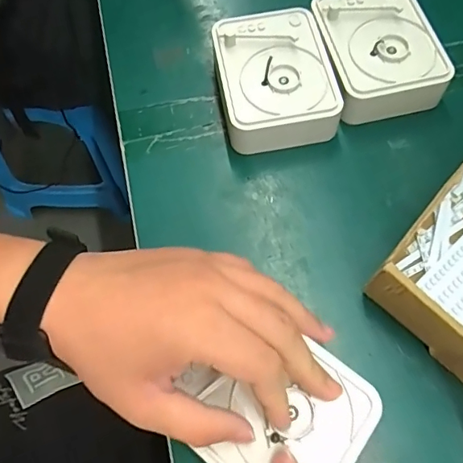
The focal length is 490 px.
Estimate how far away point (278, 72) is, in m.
0.423
